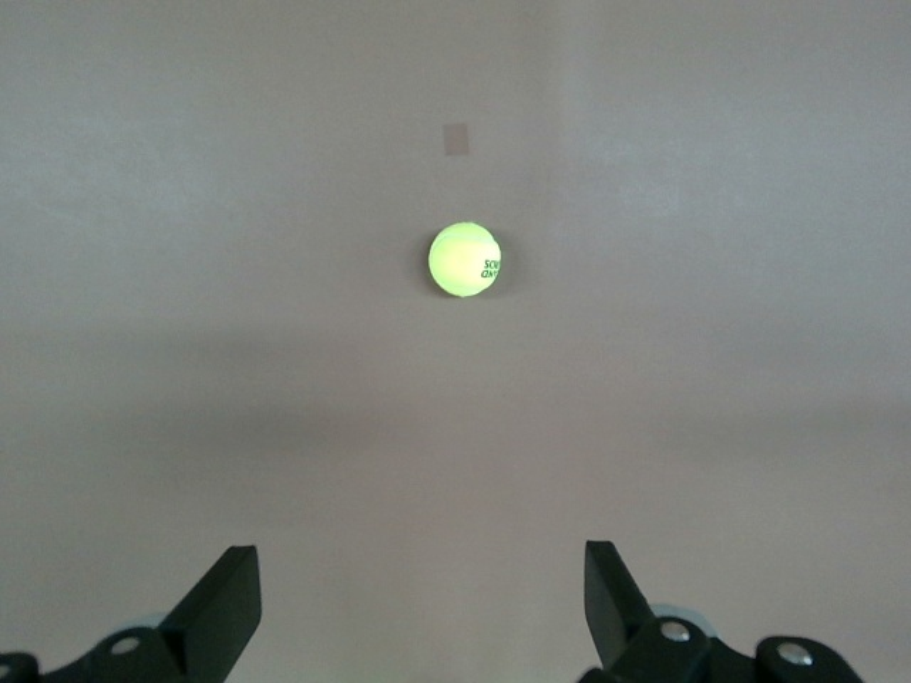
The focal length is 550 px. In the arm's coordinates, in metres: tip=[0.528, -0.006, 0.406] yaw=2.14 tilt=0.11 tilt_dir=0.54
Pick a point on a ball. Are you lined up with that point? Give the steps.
Ball: pixel (464, 261)
Going straight down, the gripper lands at: (450, 330)
Error right in the picture ≈ 0.015 m
Error up in the picture ≈ 0.072 m
Picture right, in the arm's axes = (cos(yaw), sin(yaw)) = (cos(2.14), sin(2.14)) = (-0.539, 0.842)
Picture up, in the arm's axes = (-sin(yaw), cos(yaw)) = (-0.842, -0.539)
Move = error right × picture right + error up × picture up = 0.015 × (-0.539, 0.842) + 0.072 × (-0.842, -0.539) = (-0.069, -0.026) m
New position = tip + move = (0.528, -0.006) + (-0.069, -0.026) = (0.459, -0.032) m
Distance to move = √((-0.069)² + (-0.026)²) = 0.074 m
Lined up (within 0.02 m)? 0.074 ≥ 0.02, so no
